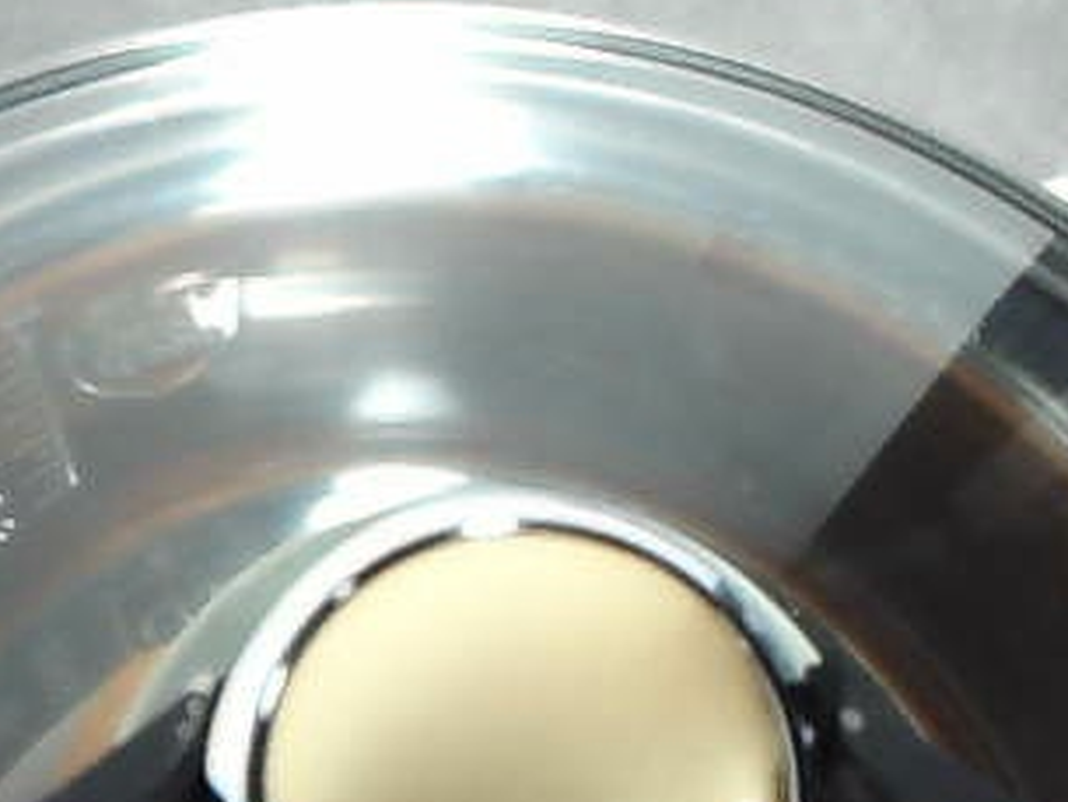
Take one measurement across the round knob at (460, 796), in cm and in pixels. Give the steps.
True size ≈ 3.6 cm
Endpoints: (264, 796), (789, 796)
Apparent size = 789 - 264 = 525 px
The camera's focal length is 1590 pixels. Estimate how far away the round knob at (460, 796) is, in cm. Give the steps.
Distance = focal length * true size / apparent size = 1590 * 3.6 / 525 = 10.9 cm
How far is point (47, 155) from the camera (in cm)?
20.3
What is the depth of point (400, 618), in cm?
11.4
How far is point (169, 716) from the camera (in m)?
0.121
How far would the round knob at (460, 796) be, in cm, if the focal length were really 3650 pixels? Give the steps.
Distance = focal length * true size / apparent size = 3650 * 3.6 / 525 = 25.0 cm
